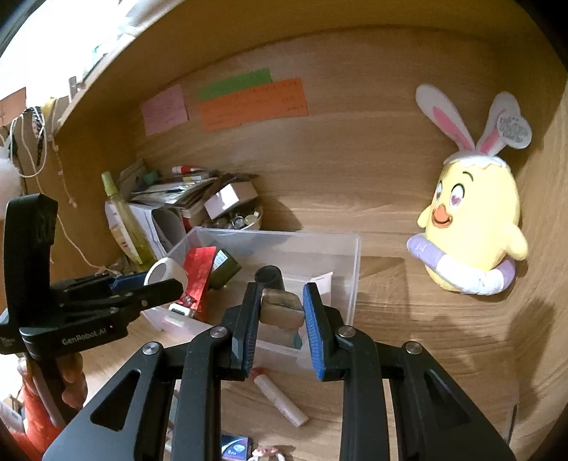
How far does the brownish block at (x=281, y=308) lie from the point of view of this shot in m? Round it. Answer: Depth: 0.12 m.
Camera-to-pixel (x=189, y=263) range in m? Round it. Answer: Approximately 0.31 m.
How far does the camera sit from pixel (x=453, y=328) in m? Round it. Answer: The camera is 0.19 m from pixel (x=453, y=328).
